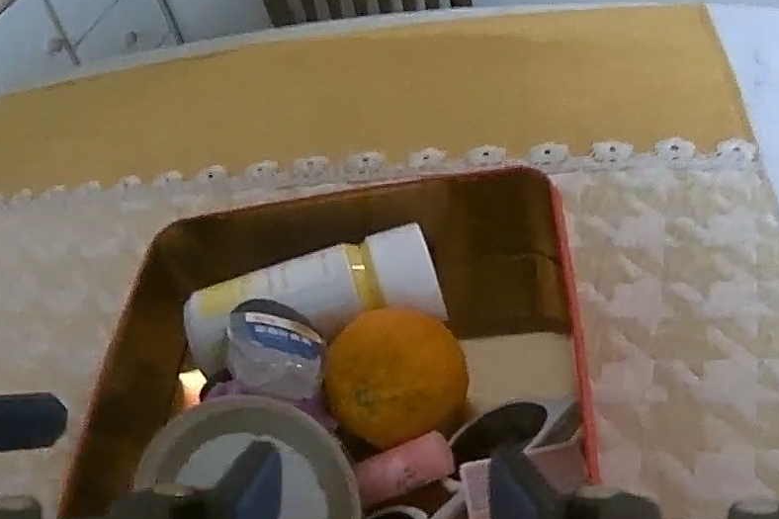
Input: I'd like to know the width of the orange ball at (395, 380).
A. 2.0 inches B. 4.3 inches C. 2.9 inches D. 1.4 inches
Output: A
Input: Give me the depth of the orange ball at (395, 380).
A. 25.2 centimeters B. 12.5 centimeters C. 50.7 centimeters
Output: A
